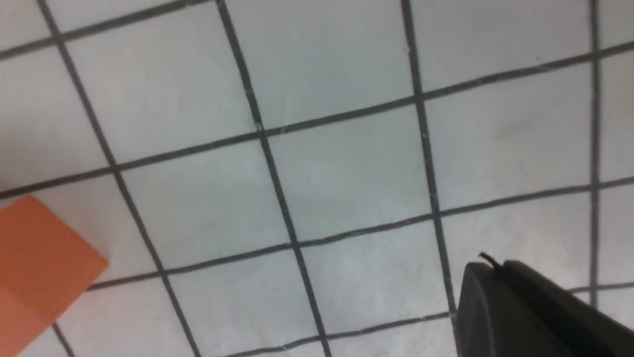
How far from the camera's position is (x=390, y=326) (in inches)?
6.91

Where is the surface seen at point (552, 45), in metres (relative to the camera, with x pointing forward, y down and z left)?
(0.136, -0.042, -0.070)

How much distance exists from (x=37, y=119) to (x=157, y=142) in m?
0.040

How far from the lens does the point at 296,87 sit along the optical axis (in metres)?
0.144

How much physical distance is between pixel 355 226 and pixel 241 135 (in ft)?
0.169

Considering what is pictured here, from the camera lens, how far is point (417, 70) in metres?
0.140

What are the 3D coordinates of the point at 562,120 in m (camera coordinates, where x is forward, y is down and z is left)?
(0.144, -0.021, -0.078)

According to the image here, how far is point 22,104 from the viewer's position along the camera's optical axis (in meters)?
0.149

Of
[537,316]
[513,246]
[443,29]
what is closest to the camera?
[537,316]

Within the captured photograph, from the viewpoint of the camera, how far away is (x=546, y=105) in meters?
0.142

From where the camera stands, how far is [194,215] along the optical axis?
6.39 inches

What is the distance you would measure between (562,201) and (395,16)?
85mm

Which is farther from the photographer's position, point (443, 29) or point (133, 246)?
point (133, 246)

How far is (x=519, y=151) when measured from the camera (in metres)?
0.148

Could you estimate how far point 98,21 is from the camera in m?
0.139

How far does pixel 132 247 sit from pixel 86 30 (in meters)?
0.077

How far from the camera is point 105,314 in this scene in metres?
0.179

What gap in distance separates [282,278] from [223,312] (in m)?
0.029

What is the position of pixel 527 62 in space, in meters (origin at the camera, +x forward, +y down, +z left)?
(0.138, -0.037, -0.064)

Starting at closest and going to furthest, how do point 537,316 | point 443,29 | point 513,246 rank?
point 537,316
point 443,29
point 513,246

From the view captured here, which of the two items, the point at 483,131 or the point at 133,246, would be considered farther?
the point at 133,246

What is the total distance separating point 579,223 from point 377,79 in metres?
0.087

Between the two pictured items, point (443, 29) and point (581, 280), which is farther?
point (581, 280)
